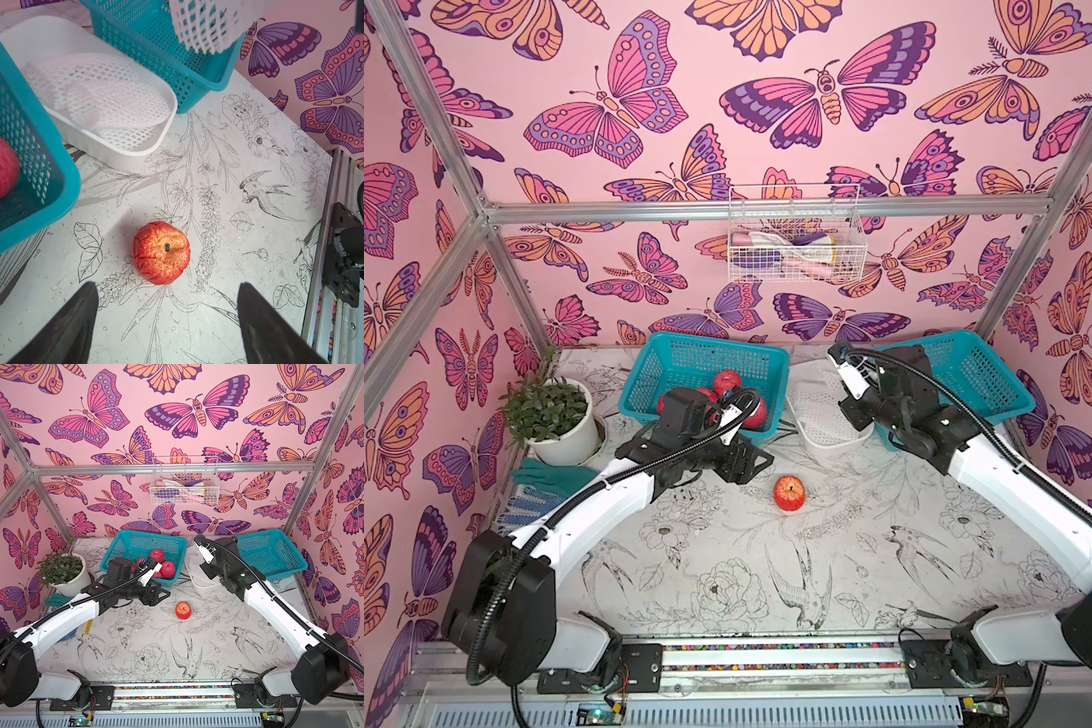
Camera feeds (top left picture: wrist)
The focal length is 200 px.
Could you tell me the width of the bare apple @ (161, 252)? 6.5cm
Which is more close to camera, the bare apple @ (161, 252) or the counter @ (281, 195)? the bare apple
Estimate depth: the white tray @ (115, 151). 25.3cm
